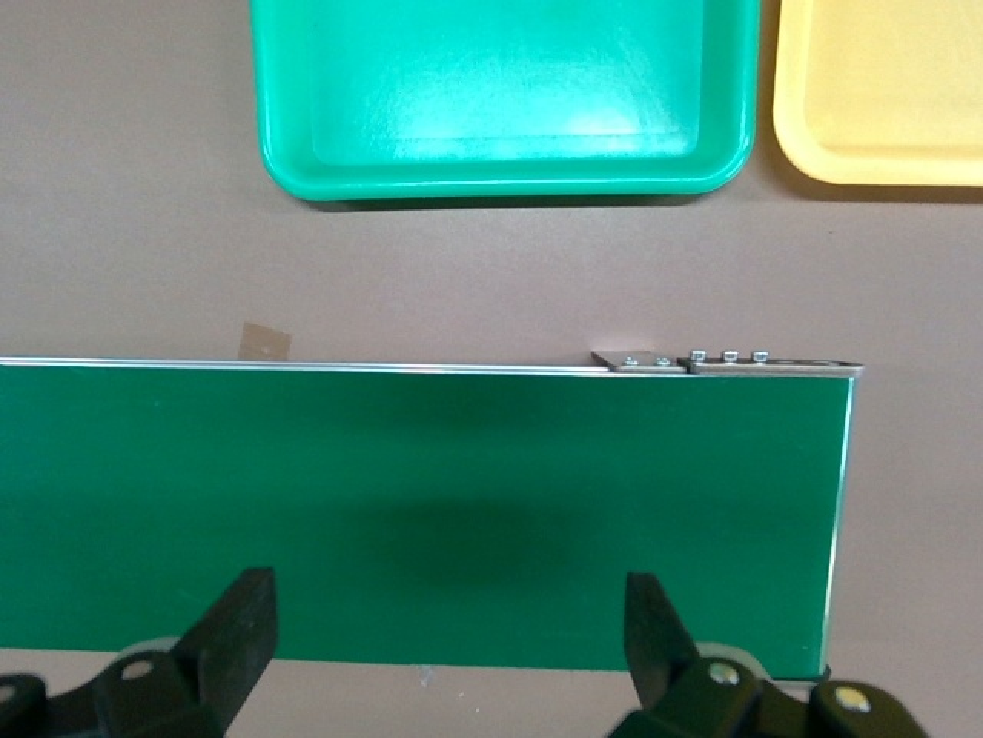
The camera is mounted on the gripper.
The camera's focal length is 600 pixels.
lateral/vertical alignment correction for the yellow tray located at (879, 77)
Answer in a sentence. -> Move 8.4 inches to the right and 7.7 inches up to align with the yellow tray located at (879, 77).
How far is the green tray located at (390, 99) from where the fingertips are? Tell me briefly. -> 10.4 inches in a straight line.
Going 3 inches along the direction the fingers point: short of the yellow tray located at (879, 77) still? -> yes
